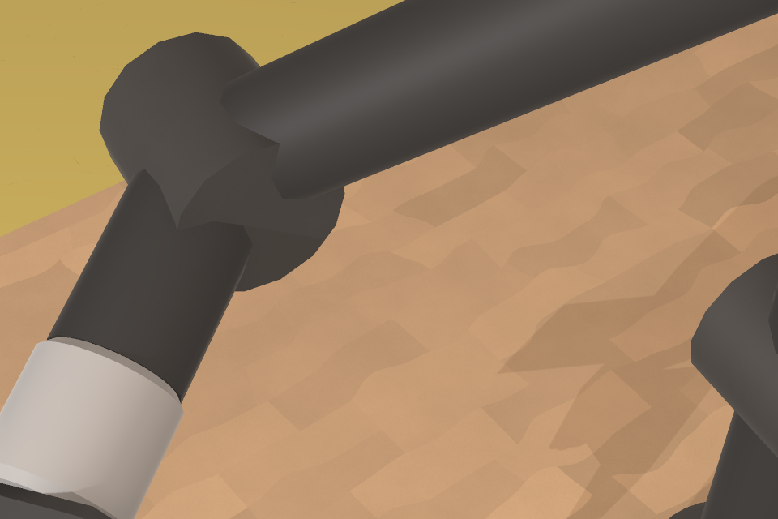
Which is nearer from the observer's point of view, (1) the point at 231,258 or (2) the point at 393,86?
(2) the point at 393,86

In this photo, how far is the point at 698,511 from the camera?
0.533m

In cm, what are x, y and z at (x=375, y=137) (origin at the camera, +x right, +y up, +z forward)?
(-0.4, 3.2, 38.7)

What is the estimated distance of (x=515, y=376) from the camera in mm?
623

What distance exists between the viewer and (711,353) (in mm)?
443

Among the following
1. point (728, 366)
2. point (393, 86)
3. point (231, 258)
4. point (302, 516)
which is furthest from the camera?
point (302, 516)

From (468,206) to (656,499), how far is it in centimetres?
18.2

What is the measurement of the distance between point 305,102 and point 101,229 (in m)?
0.309

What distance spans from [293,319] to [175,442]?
0.270ft

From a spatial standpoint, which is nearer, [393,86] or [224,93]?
[393,86]

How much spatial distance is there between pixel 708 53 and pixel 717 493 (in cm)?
37.4

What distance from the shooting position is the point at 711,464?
593 millimetres

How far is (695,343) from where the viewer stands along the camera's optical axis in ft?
1.470

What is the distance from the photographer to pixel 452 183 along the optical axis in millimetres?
711

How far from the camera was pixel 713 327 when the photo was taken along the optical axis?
0.441 metres

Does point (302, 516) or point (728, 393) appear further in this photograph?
point (302, 516)

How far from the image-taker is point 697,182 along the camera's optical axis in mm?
718

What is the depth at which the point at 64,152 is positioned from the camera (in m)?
1.874

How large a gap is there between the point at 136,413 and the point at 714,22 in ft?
0.573

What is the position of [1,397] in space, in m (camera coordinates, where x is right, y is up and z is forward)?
(-0.159, -0.057, 0.604)

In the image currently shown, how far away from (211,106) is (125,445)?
0.315ft

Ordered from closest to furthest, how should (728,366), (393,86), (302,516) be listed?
(393,86), (728,366), (302,516)

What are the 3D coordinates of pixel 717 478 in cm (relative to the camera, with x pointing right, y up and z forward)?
(10.7, -7.1, 48.0)
